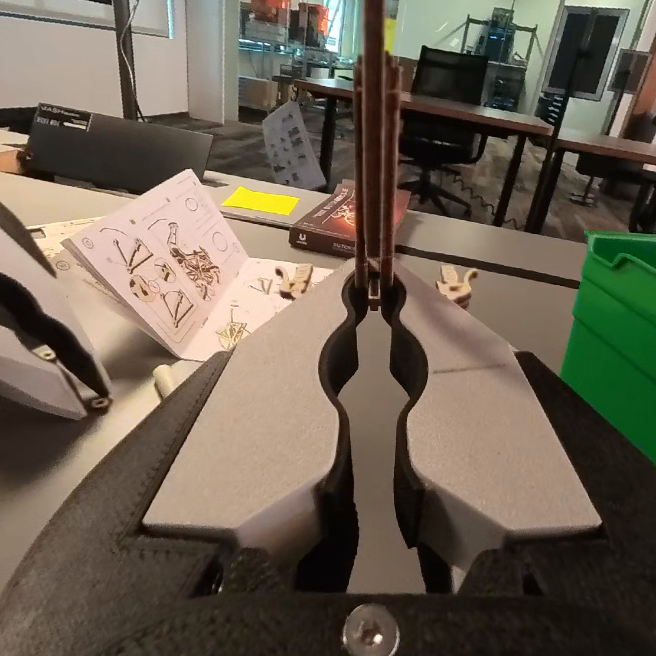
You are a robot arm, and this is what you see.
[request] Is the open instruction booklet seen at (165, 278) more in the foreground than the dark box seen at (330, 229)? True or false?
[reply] True.
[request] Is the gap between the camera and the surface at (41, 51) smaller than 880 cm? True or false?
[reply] True.
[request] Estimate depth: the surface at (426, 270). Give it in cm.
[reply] 45.4 cm.
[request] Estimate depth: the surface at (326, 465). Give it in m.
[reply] 0.074 m.
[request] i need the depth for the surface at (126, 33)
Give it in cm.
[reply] 74.1 cm.
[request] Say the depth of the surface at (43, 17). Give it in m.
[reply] 3.540 m.
